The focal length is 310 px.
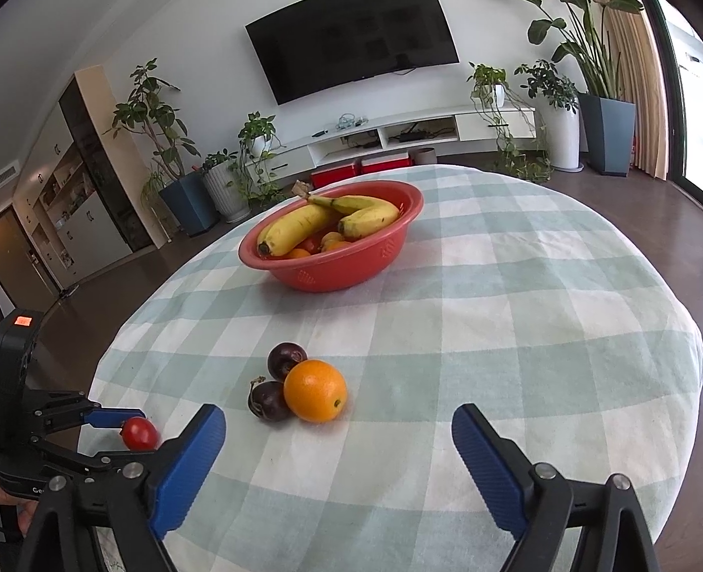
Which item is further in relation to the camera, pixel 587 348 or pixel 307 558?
pixel 587 348

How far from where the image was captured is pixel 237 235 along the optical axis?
0.519 meters

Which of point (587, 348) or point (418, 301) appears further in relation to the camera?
point (418, 301)

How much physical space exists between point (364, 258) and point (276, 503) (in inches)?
7.64

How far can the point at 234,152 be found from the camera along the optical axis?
231.4cm

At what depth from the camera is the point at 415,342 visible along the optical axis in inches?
8.44

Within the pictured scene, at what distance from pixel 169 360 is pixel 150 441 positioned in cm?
11.7

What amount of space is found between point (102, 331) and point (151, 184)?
4.936 feet

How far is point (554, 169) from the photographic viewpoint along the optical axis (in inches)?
63.79

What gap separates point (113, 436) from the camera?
20.6cm

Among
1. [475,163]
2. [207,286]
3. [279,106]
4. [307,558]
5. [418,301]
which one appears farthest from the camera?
[279,106]

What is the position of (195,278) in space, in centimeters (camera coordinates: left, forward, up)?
(23.2, 41.7, 1.6)

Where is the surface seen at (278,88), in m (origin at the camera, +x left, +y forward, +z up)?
(0.523, 1.930, 1.518)

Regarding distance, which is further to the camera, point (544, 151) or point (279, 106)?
point (279, 106)

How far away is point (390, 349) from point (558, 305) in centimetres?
13.7

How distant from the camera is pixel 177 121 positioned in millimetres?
2068

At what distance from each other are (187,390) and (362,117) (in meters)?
2.278

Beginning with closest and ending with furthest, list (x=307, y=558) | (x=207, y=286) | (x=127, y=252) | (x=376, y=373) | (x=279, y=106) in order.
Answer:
(x=307, y=558), (x=376, y=373), (x=207, y=286), (x=279, y=106), (x=127, y=252)

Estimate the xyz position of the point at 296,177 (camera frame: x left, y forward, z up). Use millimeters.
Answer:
(426, 2329, 878)

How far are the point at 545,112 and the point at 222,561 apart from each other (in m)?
2.242

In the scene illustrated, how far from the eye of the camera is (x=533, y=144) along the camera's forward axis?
1.684 metres

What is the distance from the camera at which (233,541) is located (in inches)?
4.66

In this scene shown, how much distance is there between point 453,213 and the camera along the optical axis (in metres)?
0.362
